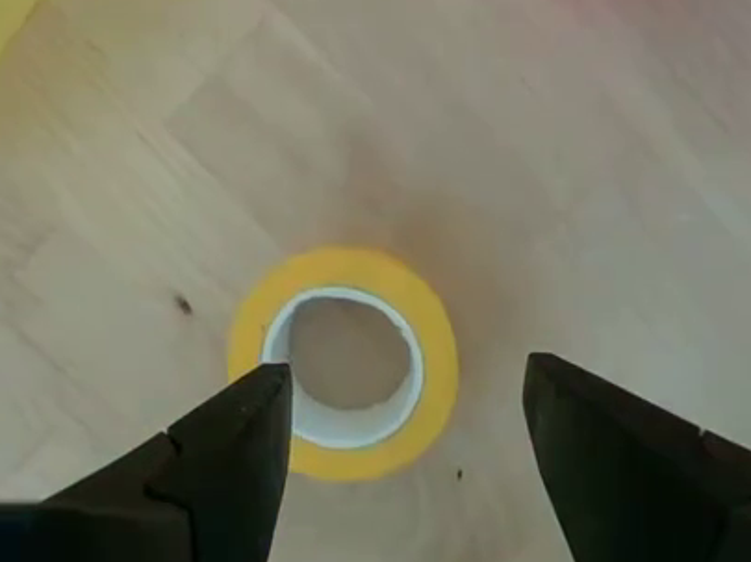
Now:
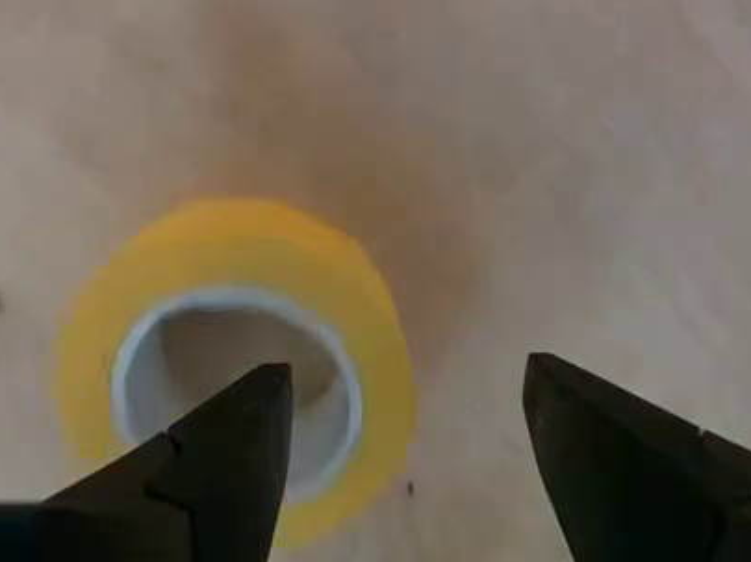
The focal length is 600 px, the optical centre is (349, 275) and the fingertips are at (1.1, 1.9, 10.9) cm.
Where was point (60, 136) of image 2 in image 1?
[247, 205]
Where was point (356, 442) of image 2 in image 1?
[414, 410]
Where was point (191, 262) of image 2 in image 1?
[319, 271]
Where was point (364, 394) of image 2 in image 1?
[424, 370]
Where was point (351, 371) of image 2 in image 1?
[418, 354]
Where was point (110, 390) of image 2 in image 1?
[264, 352]
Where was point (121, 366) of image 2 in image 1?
[270, 336]
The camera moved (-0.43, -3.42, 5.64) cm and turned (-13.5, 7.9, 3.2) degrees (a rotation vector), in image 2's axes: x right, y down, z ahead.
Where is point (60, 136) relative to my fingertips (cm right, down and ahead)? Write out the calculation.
Match in image 1: (247, 205)
Lens distortion: small
Corrected for the turn = (247, 205) rotated by (13.5, -7.9, -3.2) degrees = (142, 58)
Parallax in x = 142 - 60 = 82 px
Pixels from centre = 142 - 349 = -207 px
Depth = (focal length * move right - pixels from centre * move ahead) / parallax = (600 * (-0.43) - (-207) * 5.64) / 82 = (-258 - (-1167.48)) / 82 = 909.48 / 82 = 11.1 cm
Right of the camera = (x - centre x) * depth / focal length = (60 - 349) * 11.1 / 600 = -5.3 cm
Down from the camera = (y - centre y) * depth / focal length = (136 - 275) * 11.1 / 600 = -2.6 cm
Offset = (right, down, depth) - fingertips = (-5.3, -2.6, 11.1) - (1.1, 1.9, 10.9) = (-6.4, -4.5, 0.2) cm
Is that point where the fingertips would close? no
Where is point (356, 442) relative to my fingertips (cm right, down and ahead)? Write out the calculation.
Match in image 1: (414, 410)
Lens distortion: small
Corrected for the turn = (414, 410) rotated by (13.5, -7.9, -3.2) degrees = (333, 264)
Parallax in y = 264 - 442 = -178 px
Pixels from centre = 264 - 275 = -11 px
Depth = (focal length * move down - pixels from centre * move ahead) / parallax = (600 * (-3.42) - (-11) * 5.64) / (-178) = (-2052 - (-62.04)) / (-178) = -1989.96 / (-178) = 11.2 cm
Right of the camera = (x - centre x) * depth / focal length = (356 - 349) * 11.2 / 600 = 0.1 cm
Down from the camera = (y - centre y) * depth / focal length = (442 - 275) * 11.2 / 600 = 3.1 cm
Offset = (right, down, depth) - fingertips = (0.1, 3.1, 11.2) - (1.1, 1.9, 10.9) = (-1.0, 1.2, 0.3) cm
Is that point where the fingertips would close? maybe
